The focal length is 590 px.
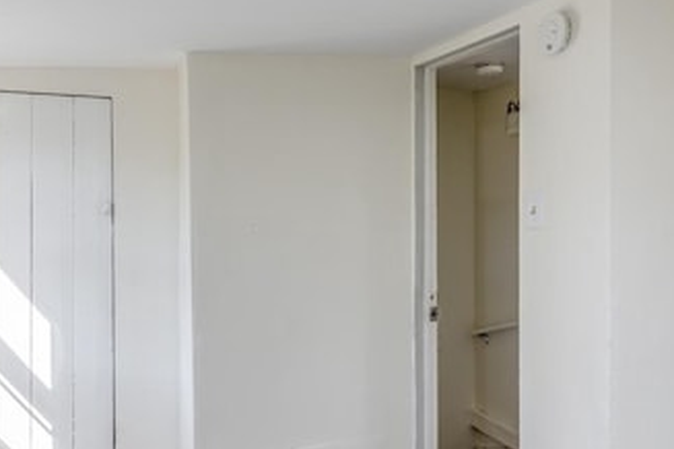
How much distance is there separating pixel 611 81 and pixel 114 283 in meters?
2.40

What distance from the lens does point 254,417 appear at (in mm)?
2777

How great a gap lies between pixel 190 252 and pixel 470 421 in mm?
2209

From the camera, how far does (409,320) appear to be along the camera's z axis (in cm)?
304

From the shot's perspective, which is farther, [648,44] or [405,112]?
[405,112]

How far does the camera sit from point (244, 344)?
2773mm

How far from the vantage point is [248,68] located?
9.12ft

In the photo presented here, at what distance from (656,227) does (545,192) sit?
0.38 meters

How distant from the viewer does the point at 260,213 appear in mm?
2804

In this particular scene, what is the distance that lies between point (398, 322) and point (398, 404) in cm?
42

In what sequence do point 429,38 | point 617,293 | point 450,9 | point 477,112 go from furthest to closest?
point 477,112, point 429,38, point 450,9, point 617,293

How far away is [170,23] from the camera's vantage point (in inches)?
90.4

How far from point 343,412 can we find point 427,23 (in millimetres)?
1854

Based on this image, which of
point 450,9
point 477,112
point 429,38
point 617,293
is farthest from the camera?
point 477,112

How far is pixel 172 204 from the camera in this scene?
3.07 metres

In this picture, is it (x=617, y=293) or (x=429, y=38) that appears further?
(x=429, y=38)

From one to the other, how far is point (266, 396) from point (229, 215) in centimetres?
87

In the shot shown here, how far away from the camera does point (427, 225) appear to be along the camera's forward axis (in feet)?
10.1

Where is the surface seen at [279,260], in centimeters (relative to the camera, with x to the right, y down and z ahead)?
(-27, 17, 284)

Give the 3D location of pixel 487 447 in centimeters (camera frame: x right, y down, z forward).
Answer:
(95, 140, 368)

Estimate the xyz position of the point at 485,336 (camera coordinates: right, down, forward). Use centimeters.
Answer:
(97, 73, 381)

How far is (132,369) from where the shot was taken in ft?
9.88

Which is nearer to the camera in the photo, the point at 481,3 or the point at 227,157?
the point at 481,3
